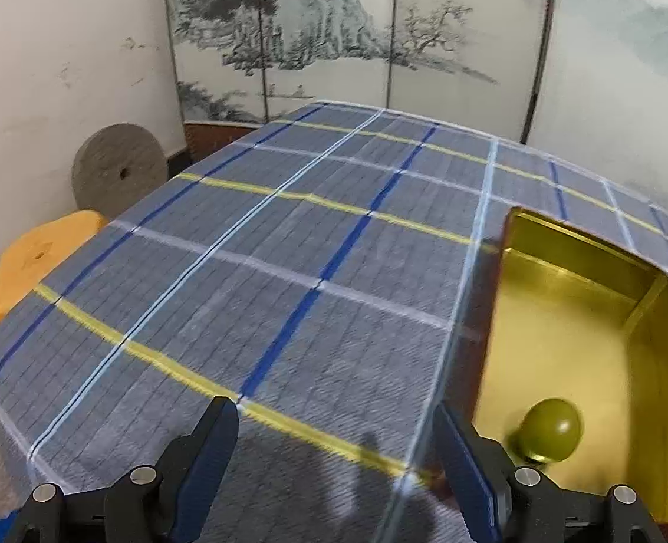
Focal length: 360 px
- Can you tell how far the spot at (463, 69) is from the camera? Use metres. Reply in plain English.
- Measured from the camera, the spot at (463, 69) is 0.849 m away.
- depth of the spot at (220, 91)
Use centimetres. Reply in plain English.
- The spot at (220, 91) appears at a camera distance of 135.8 cm.
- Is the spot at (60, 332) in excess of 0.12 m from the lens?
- Yep
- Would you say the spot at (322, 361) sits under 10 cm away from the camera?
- Nope
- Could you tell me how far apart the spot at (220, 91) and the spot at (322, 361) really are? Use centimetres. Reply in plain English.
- As the crow flies, the spot at (220, 91) to the spot at (322, 361) is 148.7 cm.
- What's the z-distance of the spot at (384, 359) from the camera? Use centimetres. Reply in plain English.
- From the lens, the spot at (384, 359) is about 22.1 cm away.
